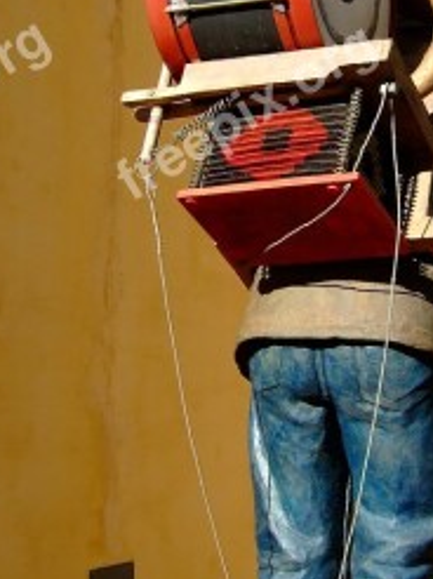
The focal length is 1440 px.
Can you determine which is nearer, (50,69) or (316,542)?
(316,542)

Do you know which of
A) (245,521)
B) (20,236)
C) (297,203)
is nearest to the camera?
(297,203)

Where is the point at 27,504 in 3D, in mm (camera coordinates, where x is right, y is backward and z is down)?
(-512, -4021, 582)

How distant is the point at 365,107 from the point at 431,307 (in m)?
0.45

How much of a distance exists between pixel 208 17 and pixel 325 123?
0.90 ft

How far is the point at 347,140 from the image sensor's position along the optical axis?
230cm

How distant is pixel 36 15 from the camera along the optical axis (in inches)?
162

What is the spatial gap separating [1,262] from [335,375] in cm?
153

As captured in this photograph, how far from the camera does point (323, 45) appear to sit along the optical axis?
235cm

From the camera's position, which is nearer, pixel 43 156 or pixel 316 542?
pixel 316 542

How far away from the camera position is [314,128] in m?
2.35

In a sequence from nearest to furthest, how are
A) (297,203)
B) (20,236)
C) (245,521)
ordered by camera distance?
(297,203) < (20,236) < (245,521)

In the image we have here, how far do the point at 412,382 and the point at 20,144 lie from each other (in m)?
1.78

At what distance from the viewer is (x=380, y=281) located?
8.62 feet

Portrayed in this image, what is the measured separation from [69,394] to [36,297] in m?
0.32

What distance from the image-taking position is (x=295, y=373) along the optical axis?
270 centimetres

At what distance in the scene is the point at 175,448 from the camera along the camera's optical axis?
15.6 feet

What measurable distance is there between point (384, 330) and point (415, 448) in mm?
229

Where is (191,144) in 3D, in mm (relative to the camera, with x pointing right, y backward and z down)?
(-48, -2792, -280)

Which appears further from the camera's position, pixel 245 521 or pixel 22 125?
pixel 245 521

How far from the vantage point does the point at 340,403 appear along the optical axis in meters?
2.68

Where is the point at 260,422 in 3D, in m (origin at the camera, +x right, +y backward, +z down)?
(0.09, -2.82, 0.26)

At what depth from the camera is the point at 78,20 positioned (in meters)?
4.32
